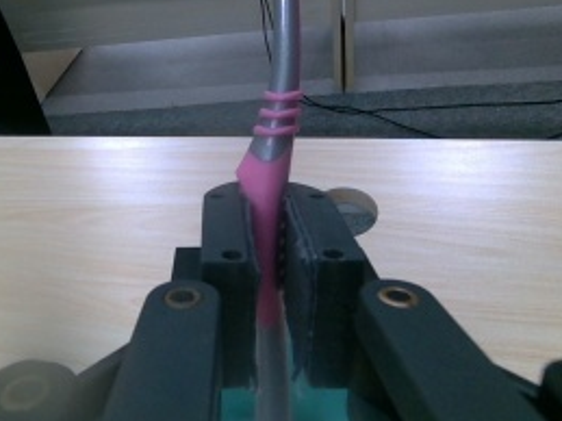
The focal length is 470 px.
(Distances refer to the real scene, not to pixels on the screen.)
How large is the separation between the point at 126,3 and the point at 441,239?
4.516 feet

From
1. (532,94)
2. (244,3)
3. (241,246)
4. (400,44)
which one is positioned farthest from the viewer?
(400,44)

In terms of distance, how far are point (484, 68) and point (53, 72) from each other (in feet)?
5.286

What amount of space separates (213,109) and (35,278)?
130.9 centimetres

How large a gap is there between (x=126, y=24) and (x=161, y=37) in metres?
0.117

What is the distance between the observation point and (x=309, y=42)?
5.169ft

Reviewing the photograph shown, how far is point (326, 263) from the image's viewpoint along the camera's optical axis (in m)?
0.078

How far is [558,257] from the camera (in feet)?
1.048

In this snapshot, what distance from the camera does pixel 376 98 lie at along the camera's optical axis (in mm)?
1561

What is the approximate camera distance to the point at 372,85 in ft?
5.283

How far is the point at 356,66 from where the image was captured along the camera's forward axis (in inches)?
66.41

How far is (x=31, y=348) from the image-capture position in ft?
0.997

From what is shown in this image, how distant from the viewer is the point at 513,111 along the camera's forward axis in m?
1.445

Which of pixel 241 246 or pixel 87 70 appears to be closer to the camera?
pixel 241 246

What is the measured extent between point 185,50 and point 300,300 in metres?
1.963

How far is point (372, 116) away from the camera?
150.3cm

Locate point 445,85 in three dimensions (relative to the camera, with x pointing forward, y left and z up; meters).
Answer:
(1.564, -0.520, 0.400)

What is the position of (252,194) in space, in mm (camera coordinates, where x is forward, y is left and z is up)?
(98, 6, 3)

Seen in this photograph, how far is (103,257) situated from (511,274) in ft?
0.927

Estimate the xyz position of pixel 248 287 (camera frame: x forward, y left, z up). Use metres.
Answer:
(0.078, 0.006, -0.013)

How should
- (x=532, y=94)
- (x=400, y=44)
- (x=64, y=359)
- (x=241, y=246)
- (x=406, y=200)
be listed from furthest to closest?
(x=400, y=44) > (x=532, y=94) > (x=406, y=200) > (x=64, y=359) > (x=241, y=246)

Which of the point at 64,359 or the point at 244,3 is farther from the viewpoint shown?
the point at 244,3

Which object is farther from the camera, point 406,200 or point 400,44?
point 400,44
